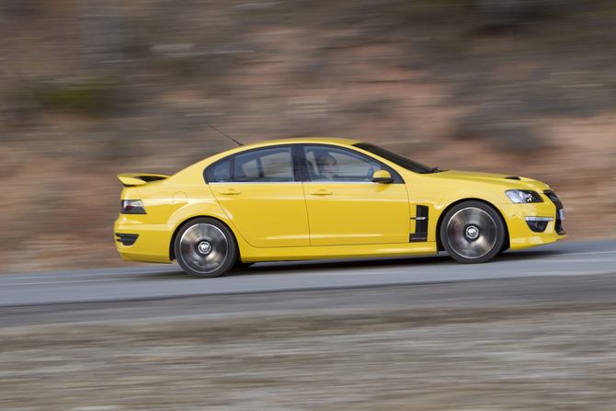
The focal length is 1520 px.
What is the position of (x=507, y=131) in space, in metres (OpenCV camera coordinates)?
(3.72, -1.39, 28.39)

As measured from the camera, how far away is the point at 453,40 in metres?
33.3

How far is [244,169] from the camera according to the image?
1747cm

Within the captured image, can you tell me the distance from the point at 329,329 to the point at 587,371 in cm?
290

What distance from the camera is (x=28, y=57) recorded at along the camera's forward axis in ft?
116

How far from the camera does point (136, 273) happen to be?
19422 millimetres

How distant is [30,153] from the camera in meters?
30.1

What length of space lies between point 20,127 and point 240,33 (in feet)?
20.0

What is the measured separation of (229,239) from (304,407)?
30.6ft

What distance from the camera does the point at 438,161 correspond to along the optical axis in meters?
27.8

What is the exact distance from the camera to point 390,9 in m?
34.7

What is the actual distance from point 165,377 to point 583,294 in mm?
4716

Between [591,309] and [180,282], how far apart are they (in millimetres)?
6604

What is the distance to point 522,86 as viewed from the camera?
1212 inches

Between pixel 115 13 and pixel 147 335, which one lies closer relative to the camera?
pixel 147 335

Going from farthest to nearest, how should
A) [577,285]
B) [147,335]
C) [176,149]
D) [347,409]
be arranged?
1. [176,149]
2. [577,285]
3. [147,335]
4. [347,409]

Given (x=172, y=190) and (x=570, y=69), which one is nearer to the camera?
(x=172, y=190)

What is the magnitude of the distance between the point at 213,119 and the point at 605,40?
28.5 ft

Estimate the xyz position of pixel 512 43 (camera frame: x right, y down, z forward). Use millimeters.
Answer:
(4499, -3559, 33406)

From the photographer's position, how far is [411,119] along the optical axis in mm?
29703

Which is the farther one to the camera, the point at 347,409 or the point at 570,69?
the point at 570,69

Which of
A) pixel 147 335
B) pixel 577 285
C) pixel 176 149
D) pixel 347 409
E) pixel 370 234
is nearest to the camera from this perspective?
pixel 347 409

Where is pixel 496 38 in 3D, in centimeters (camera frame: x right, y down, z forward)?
(419, -371, 3369)
